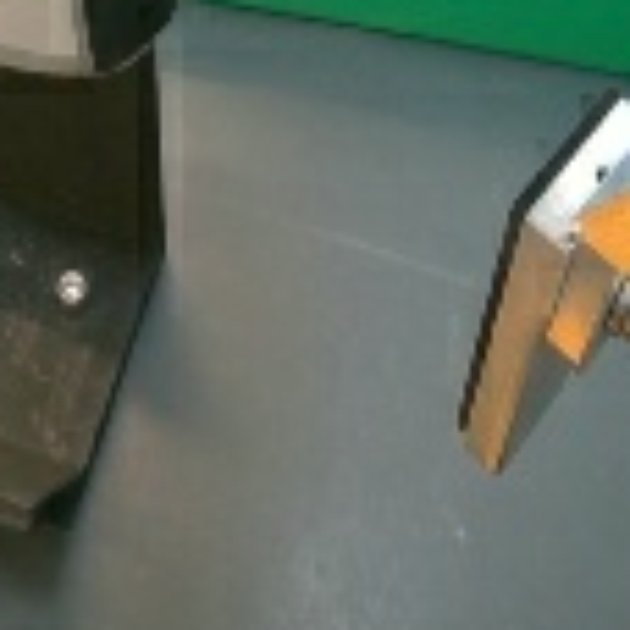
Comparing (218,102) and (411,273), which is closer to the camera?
(411,273)

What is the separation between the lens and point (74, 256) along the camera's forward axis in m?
0.299

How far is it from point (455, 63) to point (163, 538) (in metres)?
0.201

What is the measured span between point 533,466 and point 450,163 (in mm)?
102

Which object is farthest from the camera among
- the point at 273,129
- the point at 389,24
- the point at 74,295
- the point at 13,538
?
the point at 389,24

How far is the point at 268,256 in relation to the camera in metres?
0.317

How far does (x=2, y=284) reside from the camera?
0.291 metres

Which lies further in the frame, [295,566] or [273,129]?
[273,129]

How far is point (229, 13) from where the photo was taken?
373mm

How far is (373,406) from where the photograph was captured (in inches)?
11.55

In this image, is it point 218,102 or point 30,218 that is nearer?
point 30,218

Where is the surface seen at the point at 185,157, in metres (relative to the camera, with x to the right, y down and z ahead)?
(-0.051, -0.046, 0.335)

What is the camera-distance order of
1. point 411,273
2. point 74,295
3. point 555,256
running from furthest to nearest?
point 411,273, point 74,295, point 555,256

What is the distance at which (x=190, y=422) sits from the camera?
283 millimetres

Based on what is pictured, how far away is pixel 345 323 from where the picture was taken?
12.10 inches

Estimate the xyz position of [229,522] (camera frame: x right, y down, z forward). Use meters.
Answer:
(-0.027, 0.049, 0.269)

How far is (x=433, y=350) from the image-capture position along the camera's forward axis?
30.6cm

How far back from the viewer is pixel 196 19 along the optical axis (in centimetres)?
37.0

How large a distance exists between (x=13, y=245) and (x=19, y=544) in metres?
0.084

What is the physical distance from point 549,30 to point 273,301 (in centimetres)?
15.2

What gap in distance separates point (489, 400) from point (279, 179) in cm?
21.1

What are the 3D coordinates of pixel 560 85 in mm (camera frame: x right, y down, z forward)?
(103, -72, 373)

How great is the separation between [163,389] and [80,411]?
1.14 inches
